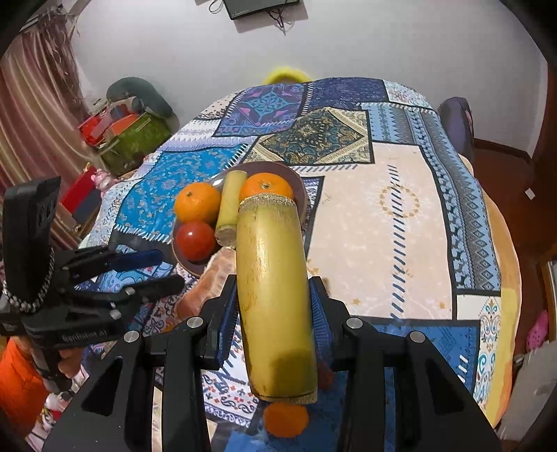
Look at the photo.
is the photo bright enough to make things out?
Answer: yes, it's well lit and most things are easy to see.
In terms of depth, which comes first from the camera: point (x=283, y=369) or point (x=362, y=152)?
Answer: point (x=283, y=369)
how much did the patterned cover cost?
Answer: i can't tell its price from a photo.
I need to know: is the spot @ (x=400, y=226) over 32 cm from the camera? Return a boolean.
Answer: false
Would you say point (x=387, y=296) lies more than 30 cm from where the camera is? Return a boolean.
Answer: false
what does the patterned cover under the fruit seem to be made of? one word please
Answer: fabric
